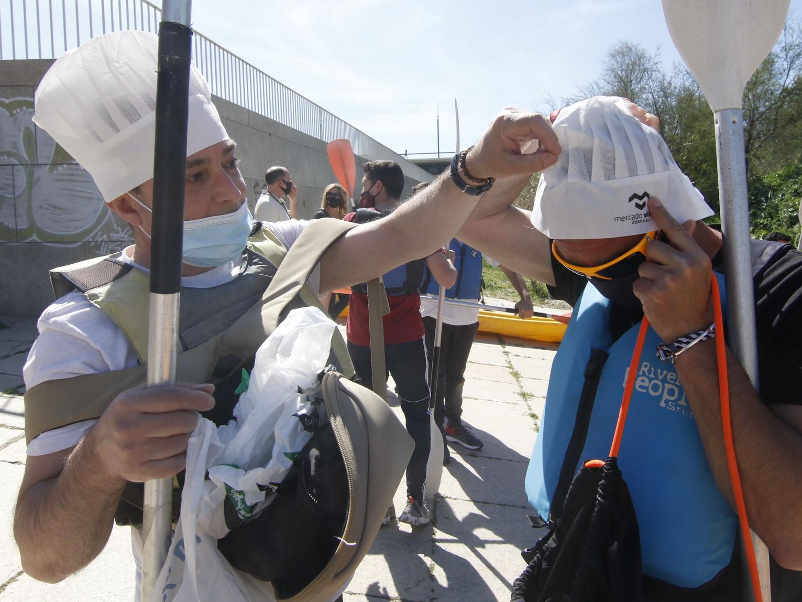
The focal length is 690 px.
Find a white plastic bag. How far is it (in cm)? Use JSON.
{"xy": [246, 459], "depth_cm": 71.0}
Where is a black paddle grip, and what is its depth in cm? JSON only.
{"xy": [169, 156], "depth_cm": 61.0}
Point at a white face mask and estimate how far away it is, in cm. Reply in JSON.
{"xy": [212, 237], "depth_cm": 92.0}
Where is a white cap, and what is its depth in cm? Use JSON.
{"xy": [116, 109], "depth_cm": 83.1}
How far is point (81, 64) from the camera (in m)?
0.829
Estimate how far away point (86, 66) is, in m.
0.829
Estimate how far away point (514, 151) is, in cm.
95.1
